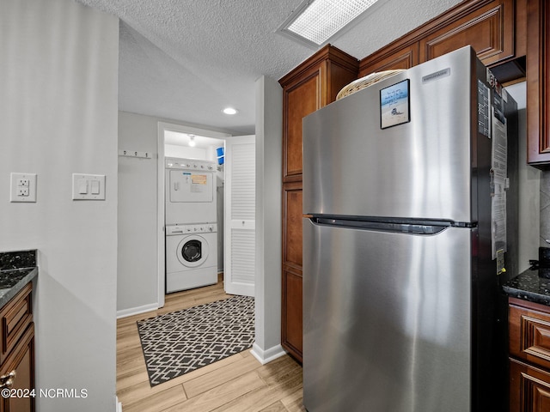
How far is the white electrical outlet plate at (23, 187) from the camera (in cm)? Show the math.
Opposite edges: (23, 172), (23, 202)
True span ≈ 13.9 cm
Apparent span = 202 − 172 = 30 px
Focal length ≈ 250 px
Distance from the camera = focal length × true span / apparent span = 250 × 13.9 / 30 = 115.8 cm
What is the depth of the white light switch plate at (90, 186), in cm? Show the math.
Opposite edges: (71, 186), (105, 186)
True span ≈ 17.7 cm
Apparent span = 105 − 71 = 34 px
Distance from the camera = focal length × true span / apparent span = 250 × 17.7 / 34 = 130.1 cm
